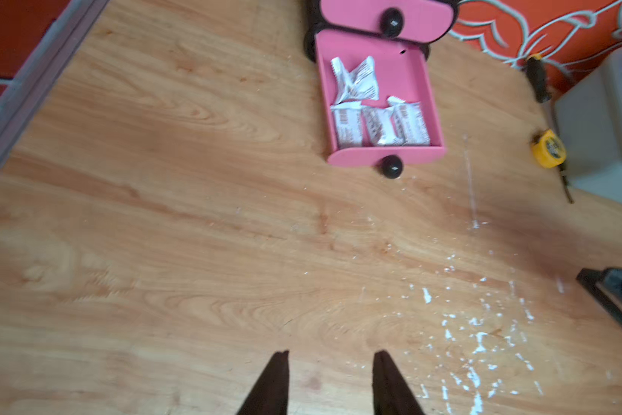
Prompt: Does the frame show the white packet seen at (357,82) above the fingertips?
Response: Yes.

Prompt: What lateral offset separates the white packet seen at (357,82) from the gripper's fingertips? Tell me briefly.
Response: About 4.4 centimeters to the right, I think.

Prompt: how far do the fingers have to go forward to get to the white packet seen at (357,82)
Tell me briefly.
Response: The white packet seen at (357,82) is 34.4 centimeters ahead.

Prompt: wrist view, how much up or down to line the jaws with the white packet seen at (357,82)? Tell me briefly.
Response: Nudge it 8.9 centimeters up.

